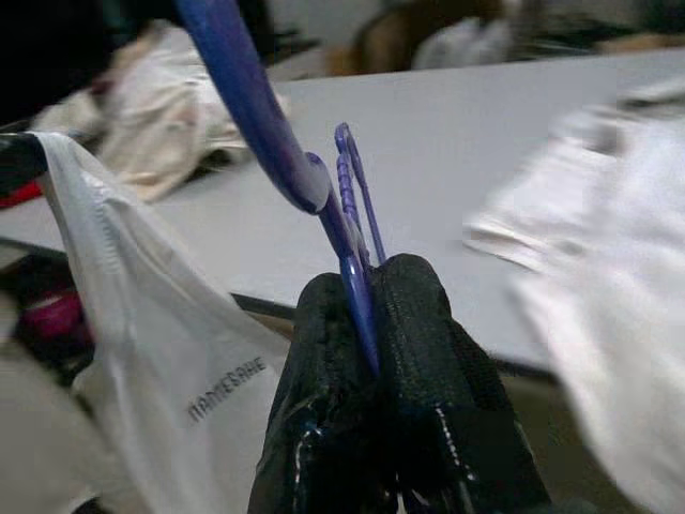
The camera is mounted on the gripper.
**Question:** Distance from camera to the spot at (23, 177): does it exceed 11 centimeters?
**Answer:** yep

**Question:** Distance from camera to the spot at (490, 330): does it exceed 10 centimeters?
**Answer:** yep

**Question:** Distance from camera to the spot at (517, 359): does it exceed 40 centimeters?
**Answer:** nope

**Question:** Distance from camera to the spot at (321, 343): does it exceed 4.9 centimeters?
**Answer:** yep

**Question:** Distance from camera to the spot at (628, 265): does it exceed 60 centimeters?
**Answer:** nope

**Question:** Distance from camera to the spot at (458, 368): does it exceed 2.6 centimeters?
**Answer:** yep

